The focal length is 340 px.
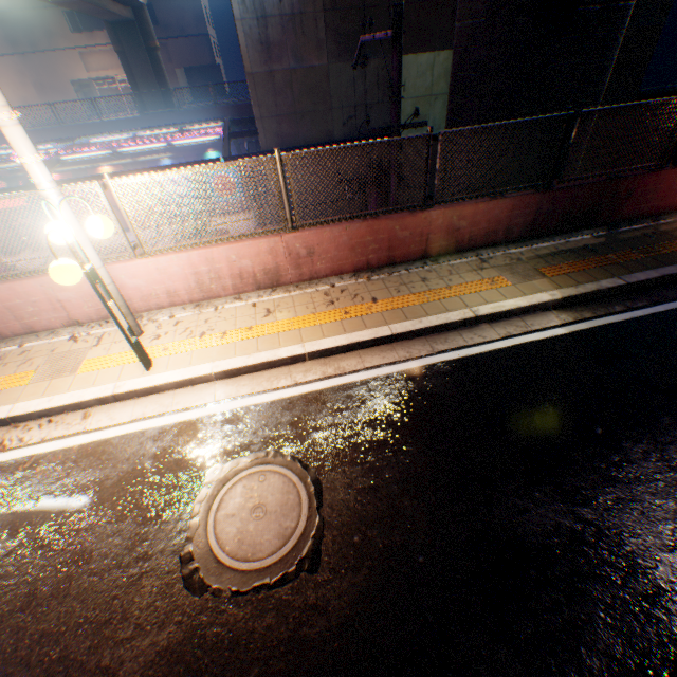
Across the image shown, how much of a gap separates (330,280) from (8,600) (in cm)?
570

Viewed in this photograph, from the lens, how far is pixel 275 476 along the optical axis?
151 inches

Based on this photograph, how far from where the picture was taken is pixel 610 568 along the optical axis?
2930 mm

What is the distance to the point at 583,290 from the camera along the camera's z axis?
5.65 meters

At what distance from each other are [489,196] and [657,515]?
526 cm

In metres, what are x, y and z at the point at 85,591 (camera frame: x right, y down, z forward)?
(-2.35, 2.35, 3.13)

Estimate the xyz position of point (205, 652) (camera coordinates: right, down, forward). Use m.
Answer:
(-1.07, 2.54, 2.74)

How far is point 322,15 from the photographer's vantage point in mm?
12508

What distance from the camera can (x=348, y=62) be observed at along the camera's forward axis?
1354 centimetres

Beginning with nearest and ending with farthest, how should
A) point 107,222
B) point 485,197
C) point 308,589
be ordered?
point 308,589 < point 107,222 < point 485,197

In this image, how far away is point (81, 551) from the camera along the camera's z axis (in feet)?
11.2

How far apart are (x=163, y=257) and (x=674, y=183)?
10176mm

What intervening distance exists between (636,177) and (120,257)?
31.9 feet

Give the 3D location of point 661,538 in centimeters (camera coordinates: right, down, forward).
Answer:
(292, 181, 306)

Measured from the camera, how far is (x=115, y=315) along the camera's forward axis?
440 cm

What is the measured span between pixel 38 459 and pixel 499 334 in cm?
659

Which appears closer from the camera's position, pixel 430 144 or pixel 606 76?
pixel 430 144

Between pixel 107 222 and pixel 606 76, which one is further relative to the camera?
pixel 606 76

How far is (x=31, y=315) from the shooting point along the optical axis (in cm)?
580

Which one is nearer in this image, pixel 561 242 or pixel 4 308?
pixel 4 308

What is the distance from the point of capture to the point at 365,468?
3.82 meters

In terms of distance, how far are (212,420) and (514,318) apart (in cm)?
489

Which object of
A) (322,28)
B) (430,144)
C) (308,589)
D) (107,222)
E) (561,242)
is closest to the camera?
(308,589)
